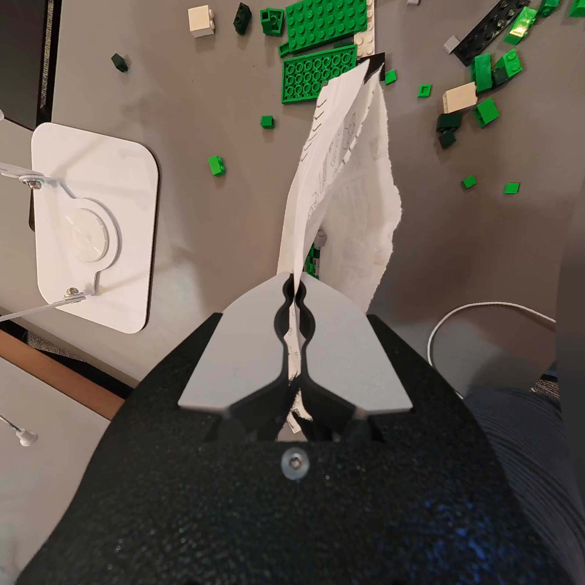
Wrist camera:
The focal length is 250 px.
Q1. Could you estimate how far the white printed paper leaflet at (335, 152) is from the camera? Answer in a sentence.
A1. The white printed paper leaflet at (335, 152) lies at roughly 113 millimetres from the camera.

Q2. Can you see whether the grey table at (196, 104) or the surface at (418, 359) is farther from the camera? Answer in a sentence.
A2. Comparing how far the grey table at (196, 104) and the surface at (418, 359) are from the camera, the farther is the grey table at (196, 104).

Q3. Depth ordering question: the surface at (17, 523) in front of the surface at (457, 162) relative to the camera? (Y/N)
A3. N.

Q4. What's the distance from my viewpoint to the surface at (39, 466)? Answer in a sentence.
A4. The distance between the lens and the surface at (39, 466) is 357 millimetres.

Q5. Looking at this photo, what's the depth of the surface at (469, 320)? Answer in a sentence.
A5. The surface at (469, 320) lies at roughly 234 millimetres from the camera.

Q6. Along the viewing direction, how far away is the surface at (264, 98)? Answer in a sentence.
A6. The surface at (264, 98) appears at a camera distance of 229 millimetres.

